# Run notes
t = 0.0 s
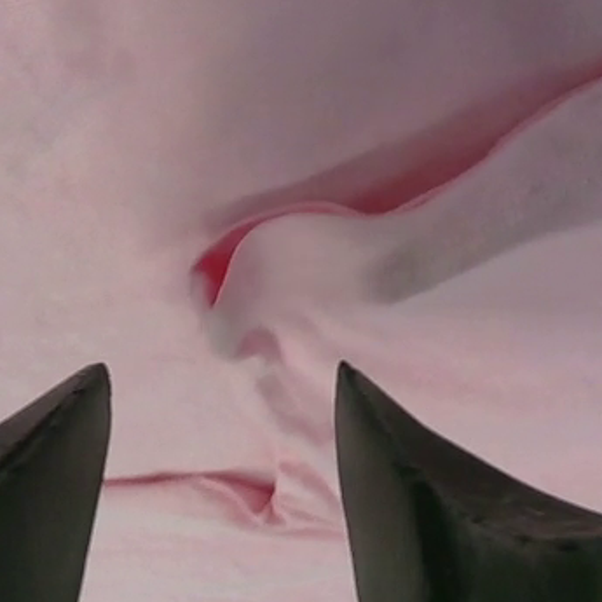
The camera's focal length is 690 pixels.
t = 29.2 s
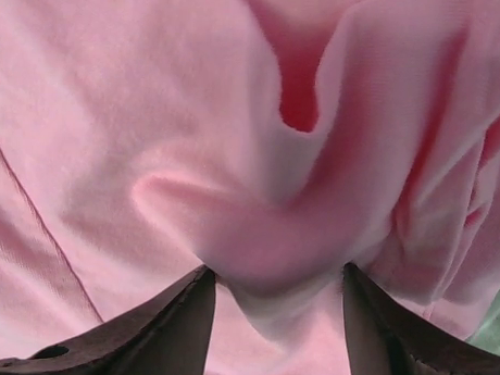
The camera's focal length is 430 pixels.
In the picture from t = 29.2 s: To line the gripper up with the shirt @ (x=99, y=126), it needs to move 5 cm to the left.
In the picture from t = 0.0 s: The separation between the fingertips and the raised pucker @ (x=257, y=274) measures 3 cm.
